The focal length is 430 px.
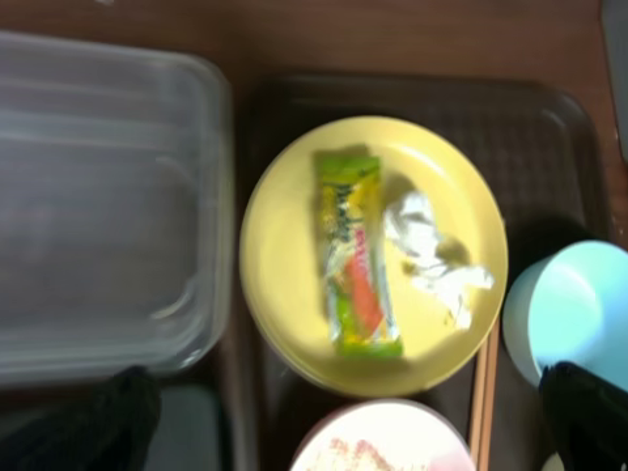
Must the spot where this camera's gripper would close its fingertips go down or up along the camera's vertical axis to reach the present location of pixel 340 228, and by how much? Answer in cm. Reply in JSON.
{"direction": "up", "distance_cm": 3.9}

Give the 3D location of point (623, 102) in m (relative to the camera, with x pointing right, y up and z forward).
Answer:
(0.275, 0.118, 0.354)

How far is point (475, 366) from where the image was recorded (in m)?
0.299

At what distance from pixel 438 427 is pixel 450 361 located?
0.160 feet

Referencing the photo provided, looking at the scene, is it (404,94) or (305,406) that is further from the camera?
(404,94)

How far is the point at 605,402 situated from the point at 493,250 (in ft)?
0.785

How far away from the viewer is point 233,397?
26.5cm

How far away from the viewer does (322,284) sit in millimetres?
282

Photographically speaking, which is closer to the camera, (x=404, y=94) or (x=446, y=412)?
(x=446, y=412)

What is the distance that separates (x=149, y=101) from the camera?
0.919 feet

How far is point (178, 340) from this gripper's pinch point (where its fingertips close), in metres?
0.190

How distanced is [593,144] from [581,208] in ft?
0.185

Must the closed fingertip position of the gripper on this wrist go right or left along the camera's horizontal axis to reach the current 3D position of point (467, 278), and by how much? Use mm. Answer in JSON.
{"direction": "right", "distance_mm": 96}

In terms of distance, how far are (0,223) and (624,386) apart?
412 millimetres

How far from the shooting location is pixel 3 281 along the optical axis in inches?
9.87

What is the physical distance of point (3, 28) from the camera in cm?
27.1

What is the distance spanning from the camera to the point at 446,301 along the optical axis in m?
0.290

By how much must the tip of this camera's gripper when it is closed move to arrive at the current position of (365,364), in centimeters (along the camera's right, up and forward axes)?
(2.8, -5.1, 18.2)

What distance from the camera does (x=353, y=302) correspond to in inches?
10.74

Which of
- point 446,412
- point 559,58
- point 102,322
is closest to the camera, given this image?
point 102,322

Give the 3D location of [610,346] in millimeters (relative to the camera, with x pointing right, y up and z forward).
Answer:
(226, -85, 305)

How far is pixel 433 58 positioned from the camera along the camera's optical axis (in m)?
0.327

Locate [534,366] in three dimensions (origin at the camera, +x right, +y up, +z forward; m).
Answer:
(0.142, -0.085, 0.261)

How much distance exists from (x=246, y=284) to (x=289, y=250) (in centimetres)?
3.6

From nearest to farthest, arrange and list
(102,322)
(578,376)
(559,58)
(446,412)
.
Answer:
(578,376)
(102,322)
(446,412)
(559,58)

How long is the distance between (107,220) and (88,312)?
55 millimetres

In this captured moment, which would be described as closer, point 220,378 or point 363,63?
point 220,378
